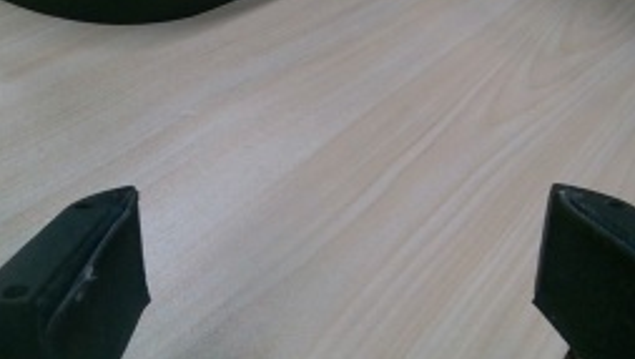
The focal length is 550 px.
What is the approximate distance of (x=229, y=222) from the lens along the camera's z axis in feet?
0.554

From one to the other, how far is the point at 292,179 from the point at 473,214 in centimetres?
6.9

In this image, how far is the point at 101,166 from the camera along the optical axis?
0.164m

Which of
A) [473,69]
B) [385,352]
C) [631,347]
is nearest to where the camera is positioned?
[631,347]

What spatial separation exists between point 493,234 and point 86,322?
15.8cm

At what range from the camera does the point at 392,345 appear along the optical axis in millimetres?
164

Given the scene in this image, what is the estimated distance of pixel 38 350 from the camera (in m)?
0.063

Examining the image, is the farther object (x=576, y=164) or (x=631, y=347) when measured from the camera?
(x=576, y=164)

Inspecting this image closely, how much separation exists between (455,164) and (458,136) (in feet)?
0.048

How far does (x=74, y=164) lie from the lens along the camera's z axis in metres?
0.162

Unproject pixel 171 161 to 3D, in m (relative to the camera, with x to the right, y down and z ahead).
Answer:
(-0.047, -0.006, 0.174)

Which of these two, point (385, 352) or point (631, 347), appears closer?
point (631, 347)

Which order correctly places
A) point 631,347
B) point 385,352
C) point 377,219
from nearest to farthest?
point 631,347, point 385,352, point 377,219

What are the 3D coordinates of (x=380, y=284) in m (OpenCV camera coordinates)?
(0.020, 0.034, 0.174)

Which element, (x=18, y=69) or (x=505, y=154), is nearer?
(x=18, y=69)

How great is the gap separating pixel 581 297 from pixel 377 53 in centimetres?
16.4

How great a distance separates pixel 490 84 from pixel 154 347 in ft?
0.603

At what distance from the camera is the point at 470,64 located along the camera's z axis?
0.252 meters

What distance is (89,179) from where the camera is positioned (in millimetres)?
161

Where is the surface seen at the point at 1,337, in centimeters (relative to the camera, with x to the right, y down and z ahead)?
(-3.7, 1.9, 6.2)

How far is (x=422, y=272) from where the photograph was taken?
0.595ft

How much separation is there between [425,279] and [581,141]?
4.56 inches

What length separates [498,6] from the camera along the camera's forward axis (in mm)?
288
